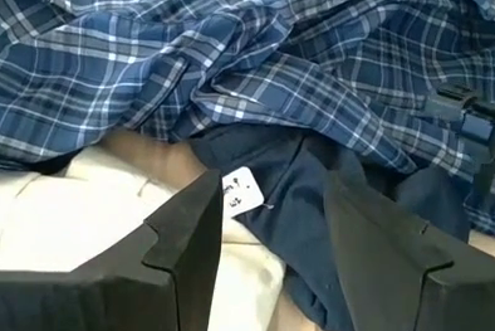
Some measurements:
how far ahead along the gripper direction is the navy cloth seen at (290,156)
A. 8.9 inches
B. 5.5 inches
A. 8.9 inches
Along the gripper's axis, how far is the white label ahead of the jaws?
A. 14.7 inches
B. 2.9 inches
C. 4.9 inches
D. 8.5 inches
D. 8.5 inches
How far laterally do the gripper fingers have to travel to be aligned with the white label?
left by 0.5 inches
How far past the fingertips, in the pointing direction, is the plaid cloth seen at (327,4)?
A. 8.6 inches
B. 12.3 inches
B. 12.3 inches
Find the gripper displacement, left-right and up-down in the camera view, that aligns it with the plaid cloth seen at (327,4).
A. right by 2.8 inches, then up by 1.1 inches
B. right by 2.8 inches, then down by 1.1 inches
C. left by 2.8 inches, then down by 1.1 inches
D. left by 2.8 inches, then up by 1.1 inches
A. right by 2.8 inches, then up by 1.1 inches
Looking down from my wrist, is the navy cloth seen at (290,156) off to my left?
A. No
B. Yes
A. No
